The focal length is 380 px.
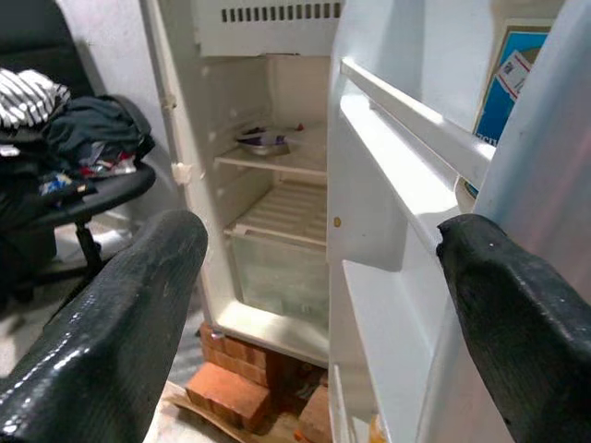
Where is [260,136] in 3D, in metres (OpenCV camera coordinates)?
(-0.073, -0.178, 0.795)

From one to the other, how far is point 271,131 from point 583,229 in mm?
745

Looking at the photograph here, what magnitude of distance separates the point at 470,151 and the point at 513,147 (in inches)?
1.08

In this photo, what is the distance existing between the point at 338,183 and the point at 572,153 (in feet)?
1.16

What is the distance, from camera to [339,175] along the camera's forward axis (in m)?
0.44

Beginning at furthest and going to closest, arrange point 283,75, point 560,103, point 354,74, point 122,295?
point 283,75 → point 354,74 → point 560,103 → point 122,295

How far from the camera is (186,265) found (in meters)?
0.08

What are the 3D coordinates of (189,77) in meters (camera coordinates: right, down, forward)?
(-0.197, -0.264, 0.688)

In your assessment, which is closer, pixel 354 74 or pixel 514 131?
pixel 514 131

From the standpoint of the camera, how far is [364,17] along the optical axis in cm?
35.3

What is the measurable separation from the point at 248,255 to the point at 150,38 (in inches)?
18.84

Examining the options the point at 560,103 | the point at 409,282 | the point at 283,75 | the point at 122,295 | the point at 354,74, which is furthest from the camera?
the point at 283,75

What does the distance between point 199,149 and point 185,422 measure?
69.5cm

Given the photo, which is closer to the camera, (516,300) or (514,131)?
(516,300)

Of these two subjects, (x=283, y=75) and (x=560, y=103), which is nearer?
(x=560, y=103)

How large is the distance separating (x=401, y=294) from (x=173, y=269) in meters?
0.39

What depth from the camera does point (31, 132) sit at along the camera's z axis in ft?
3.59

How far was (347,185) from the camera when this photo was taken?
44.1cm

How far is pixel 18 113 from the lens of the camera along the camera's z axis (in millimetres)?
1084

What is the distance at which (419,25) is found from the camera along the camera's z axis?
1.117 feet

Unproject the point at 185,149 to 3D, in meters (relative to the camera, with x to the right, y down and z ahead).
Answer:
(-0.212, -0.132, 0.710)

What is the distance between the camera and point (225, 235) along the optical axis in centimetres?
85.8

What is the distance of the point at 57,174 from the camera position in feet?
3.54
